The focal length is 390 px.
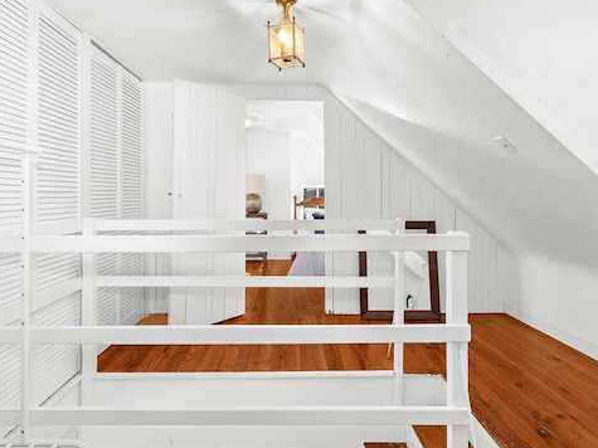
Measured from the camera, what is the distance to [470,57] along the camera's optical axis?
1496 millimetres

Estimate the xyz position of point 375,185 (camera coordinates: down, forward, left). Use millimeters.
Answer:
(-331, 3308, -656)

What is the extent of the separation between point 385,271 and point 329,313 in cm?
60

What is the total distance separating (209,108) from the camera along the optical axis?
9.95ft

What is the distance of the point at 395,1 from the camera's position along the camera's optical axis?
5.05 ft

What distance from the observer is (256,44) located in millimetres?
2419

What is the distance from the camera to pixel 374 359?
2461 mm

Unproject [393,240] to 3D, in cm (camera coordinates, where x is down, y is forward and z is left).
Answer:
(5, 122, -30)

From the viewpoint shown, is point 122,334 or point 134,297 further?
point 134,297

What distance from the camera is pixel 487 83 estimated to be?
1.54 m

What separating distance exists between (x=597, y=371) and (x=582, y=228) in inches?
33.8

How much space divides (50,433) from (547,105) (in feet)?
8.61

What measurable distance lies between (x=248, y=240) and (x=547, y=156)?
1.37 m

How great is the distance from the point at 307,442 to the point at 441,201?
7.12ft

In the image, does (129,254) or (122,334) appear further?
(129,254)

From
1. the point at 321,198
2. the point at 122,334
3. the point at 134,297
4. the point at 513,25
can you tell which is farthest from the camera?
the point at 321,198

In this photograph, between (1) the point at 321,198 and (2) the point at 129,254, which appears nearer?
(2) the point at 129,254

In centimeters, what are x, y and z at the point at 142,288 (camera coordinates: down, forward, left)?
(53, 325, 128)

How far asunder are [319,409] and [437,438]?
890 mm

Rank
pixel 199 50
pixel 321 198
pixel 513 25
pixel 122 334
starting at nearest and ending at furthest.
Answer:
pixel 122 334
pixel 513 25
pixel 199 50
pixel 321 198

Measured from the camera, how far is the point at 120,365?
2430mm

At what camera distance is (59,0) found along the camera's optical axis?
1.93 m

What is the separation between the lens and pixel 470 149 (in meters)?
2.20
